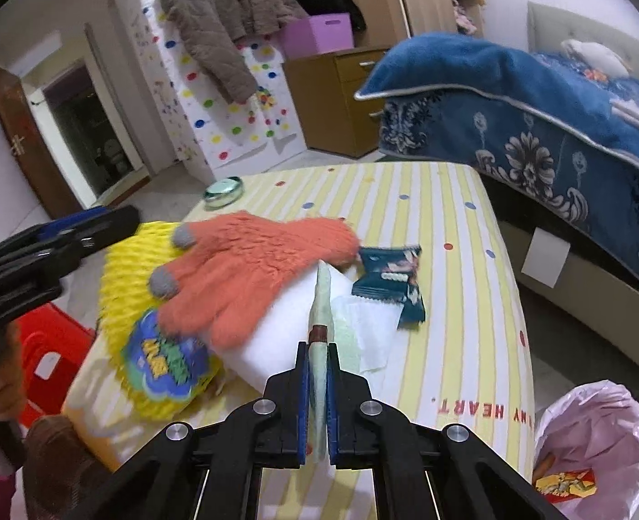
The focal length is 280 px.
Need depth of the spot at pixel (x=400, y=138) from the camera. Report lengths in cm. 53.9
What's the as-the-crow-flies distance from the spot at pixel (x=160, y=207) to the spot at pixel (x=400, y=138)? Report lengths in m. 1.801
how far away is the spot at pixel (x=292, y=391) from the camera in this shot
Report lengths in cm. 8.2
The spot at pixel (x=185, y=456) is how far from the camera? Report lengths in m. 0.051
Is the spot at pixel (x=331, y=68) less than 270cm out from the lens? Yes
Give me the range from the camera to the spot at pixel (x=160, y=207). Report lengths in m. 1.765
